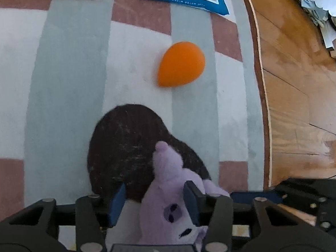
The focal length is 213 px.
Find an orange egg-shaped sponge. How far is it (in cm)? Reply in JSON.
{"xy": [180, 64], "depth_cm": 17.0}
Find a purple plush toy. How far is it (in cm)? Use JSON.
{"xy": [173, 189], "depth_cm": 14.3}
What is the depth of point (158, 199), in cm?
14.3
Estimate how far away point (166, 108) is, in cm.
19.5
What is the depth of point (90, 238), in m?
0.06
